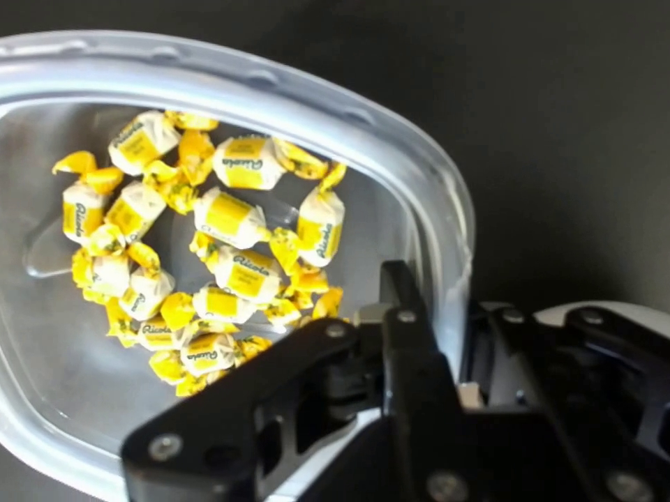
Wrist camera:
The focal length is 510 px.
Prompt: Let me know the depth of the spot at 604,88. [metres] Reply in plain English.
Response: In this image, the depth of the spot at 604,88 is roughly 0.193 m.

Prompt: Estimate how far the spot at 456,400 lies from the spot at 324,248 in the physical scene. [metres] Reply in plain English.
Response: A string stretched from the spot at 324,248 to the spot at 456,400 would measure 0.106 m.

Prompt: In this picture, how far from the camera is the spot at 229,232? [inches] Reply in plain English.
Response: Measured from the camera, the spot at 229,232 is 7.5 in away.

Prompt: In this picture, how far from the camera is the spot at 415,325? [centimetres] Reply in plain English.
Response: The distance from the camera to the spot at 415,325 is 12.5 cm.

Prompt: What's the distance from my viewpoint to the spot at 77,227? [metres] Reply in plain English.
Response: The range from the camera to the spot at 77,227 is 0.187 m.

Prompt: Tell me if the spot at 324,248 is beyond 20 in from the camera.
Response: no

